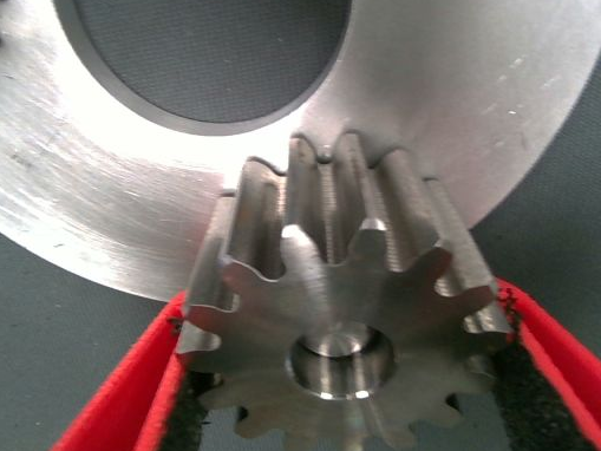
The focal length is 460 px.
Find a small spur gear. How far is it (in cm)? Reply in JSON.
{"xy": [341, 312], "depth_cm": 6.7}
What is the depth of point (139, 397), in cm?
6.5
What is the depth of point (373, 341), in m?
0.076
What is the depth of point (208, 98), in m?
0.089
